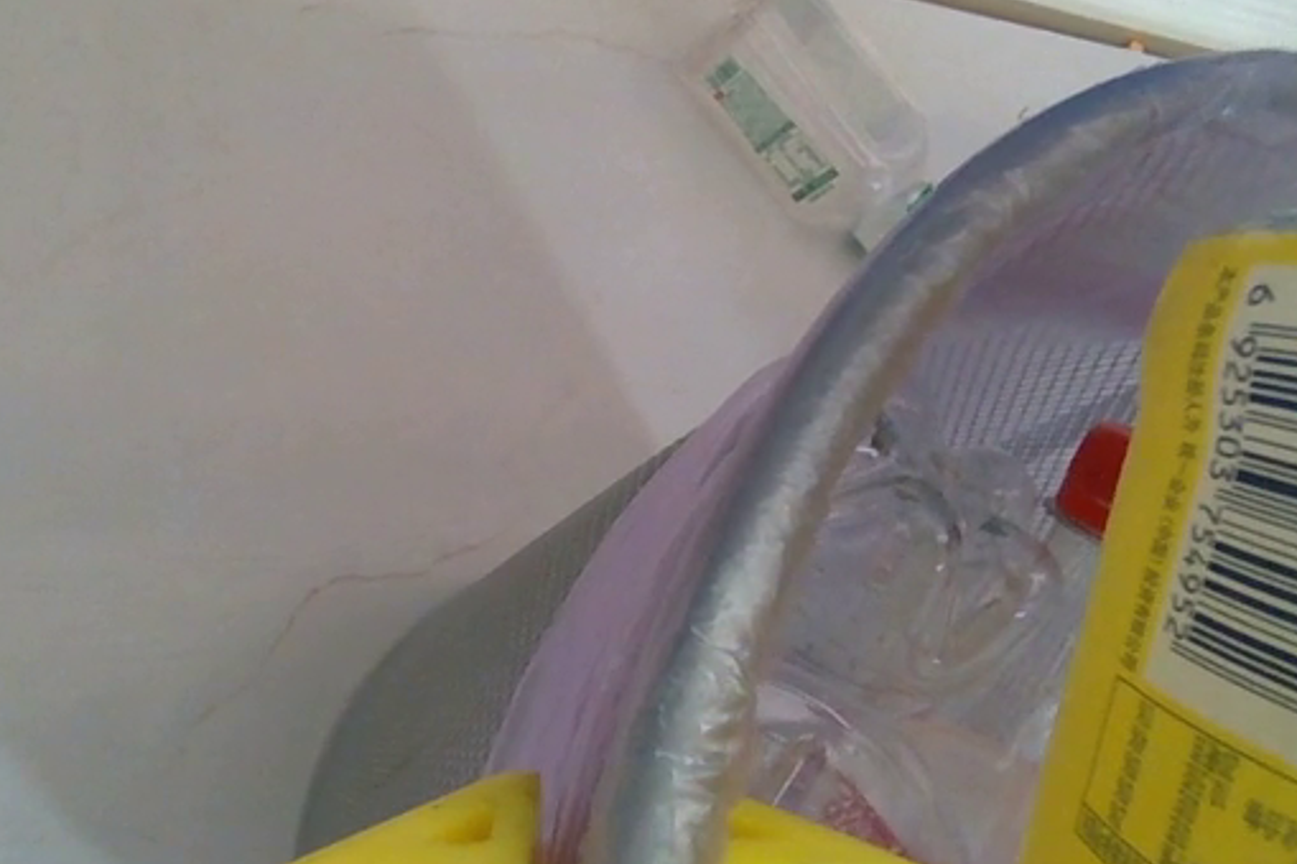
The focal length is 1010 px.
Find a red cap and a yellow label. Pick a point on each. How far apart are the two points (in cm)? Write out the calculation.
Red cap: pixel (1089, 485), depth ≈ 18.6 cm
Yellow label: pixel (1219, 725), depth ≈ 13.9 cm
Gap across the image ≈ 3.3 cm
Depth gap = 18.6 - 13.9 = 4.7 cm
Total distance = √(gap across the image² + depth gap²) = √(3.3² + 4.7²) = 5.7 cm
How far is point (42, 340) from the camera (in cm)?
31.6
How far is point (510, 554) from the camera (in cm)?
36.6
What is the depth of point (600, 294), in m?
0.411
